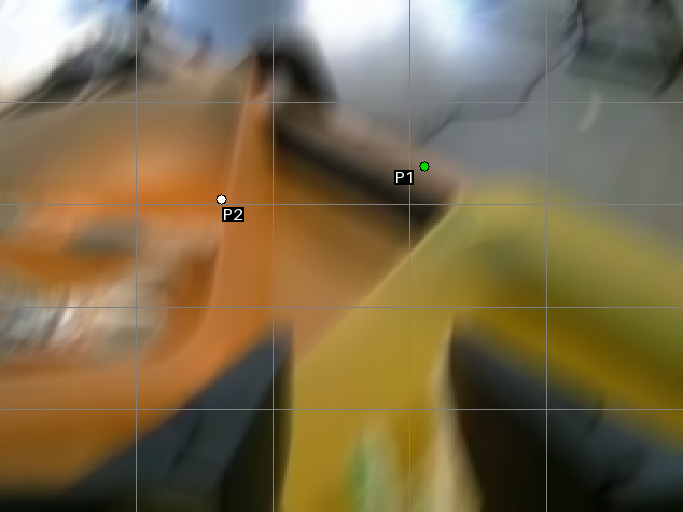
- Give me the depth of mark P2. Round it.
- It's roughly 35 centimetres from the lens.
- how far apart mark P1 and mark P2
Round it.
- ~12 centimetres
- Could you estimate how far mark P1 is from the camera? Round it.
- It's 32 centimetres away.
